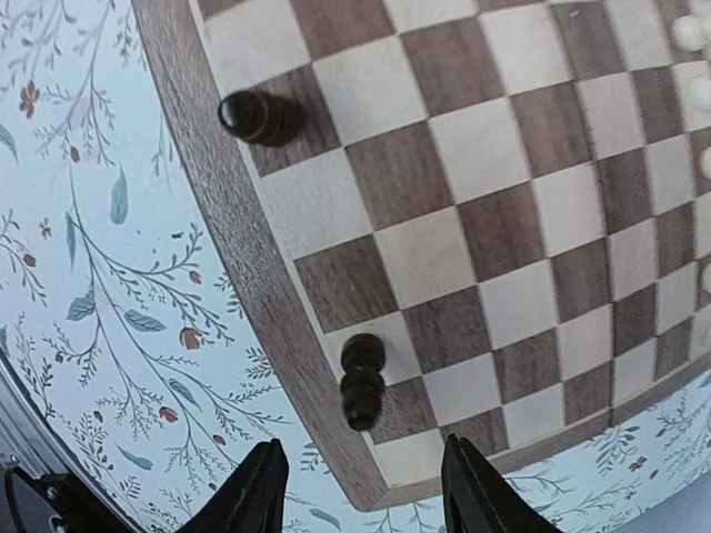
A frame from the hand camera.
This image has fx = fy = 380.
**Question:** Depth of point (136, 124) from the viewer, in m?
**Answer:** The depth is 0.14 meters.

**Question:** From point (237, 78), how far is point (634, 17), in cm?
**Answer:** 16 centimeters

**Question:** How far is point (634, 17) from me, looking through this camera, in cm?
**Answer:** About 10 centimeters.

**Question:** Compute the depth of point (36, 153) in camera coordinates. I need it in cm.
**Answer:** About 14 centimeters.

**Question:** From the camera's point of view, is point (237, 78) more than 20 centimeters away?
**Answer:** No

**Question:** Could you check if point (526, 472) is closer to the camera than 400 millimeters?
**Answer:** Yes

